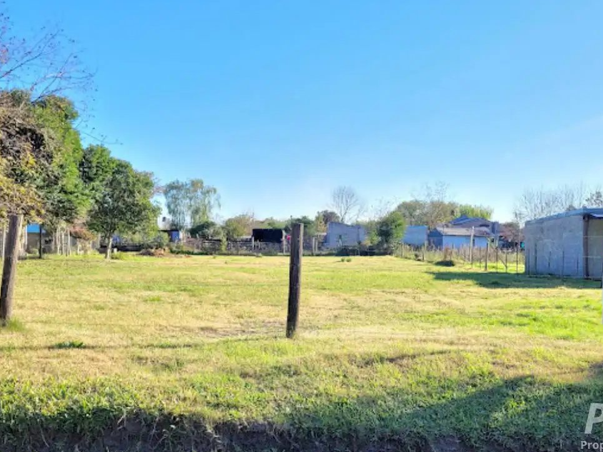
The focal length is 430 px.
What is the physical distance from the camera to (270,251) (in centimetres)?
4425

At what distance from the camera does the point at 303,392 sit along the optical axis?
423 centimetres

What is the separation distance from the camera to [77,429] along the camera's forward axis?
3.81m

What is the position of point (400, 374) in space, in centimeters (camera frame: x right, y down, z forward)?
(106, 160, 462)

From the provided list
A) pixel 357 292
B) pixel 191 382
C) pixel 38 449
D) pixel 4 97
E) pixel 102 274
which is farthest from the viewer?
pixel 102 274

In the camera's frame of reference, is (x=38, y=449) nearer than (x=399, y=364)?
Yes

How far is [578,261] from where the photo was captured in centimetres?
1909

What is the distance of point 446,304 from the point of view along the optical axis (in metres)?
10.9

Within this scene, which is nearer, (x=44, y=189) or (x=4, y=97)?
(x=4, y=97)

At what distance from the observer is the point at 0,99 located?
5.74 meters

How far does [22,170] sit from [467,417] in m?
7.02

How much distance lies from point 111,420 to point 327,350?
2523 millimetres

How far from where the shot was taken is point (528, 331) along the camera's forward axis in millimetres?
7340

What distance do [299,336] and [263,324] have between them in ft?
6.24

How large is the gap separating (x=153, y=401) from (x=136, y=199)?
2756cm

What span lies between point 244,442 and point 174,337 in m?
3.02

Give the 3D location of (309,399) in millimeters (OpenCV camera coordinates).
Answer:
(81, 1659, 4110)

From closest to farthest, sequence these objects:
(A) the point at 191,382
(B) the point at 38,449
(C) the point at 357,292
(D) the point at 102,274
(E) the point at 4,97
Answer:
(B) the point at 38,449
(A) the point at 191,382
(E) the point at 4,97
(C) the point at 357,292
(D) the point at 102,274

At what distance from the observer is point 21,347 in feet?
17.6

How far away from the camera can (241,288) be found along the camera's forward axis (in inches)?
528

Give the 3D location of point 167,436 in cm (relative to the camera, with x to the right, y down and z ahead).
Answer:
(-118, 186, 379)

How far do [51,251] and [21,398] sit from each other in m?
32.2

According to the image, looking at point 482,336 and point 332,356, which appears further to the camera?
point 482,336
